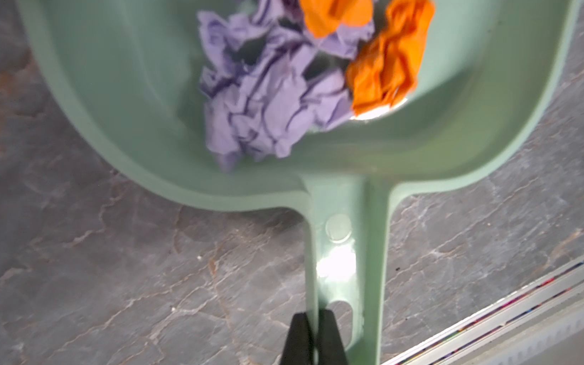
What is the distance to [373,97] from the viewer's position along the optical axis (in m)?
0.080

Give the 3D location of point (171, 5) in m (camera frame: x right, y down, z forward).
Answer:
(-0.037, -0.050, 0.077)

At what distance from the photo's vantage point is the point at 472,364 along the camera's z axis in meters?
0.215

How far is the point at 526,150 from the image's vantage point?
0.393ft

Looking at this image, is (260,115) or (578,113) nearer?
(260,115)

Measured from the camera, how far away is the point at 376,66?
7.6 centimetres

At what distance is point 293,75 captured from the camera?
75mm

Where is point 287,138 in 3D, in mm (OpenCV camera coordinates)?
(-1, -14, 81)

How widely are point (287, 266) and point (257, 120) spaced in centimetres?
7.7

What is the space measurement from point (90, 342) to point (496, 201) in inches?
9.01

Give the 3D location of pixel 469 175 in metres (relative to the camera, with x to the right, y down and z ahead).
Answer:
(0.060, -0.002, 0.077)

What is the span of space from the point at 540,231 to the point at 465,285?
59 mm

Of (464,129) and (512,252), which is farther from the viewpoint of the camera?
(512,252)

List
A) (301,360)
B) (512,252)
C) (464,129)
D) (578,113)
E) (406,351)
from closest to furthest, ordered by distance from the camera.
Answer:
(301,360), (464,129), (578,113), (512,252), (406,351)

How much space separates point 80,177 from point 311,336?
0.098 metres

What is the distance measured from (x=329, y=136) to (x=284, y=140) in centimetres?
2.4

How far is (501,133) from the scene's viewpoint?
0.266 feet

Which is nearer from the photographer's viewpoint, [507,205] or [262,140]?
[262,140]

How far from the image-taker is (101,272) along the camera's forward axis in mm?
109

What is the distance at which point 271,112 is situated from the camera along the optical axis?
7.6cm

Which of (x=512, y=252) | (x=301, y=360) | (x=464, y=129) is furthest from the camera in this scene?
(x=512, y=252)

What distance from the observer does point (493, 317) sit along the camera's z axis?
0.639 feet

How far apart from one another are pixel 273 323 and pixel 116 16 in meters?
0.146
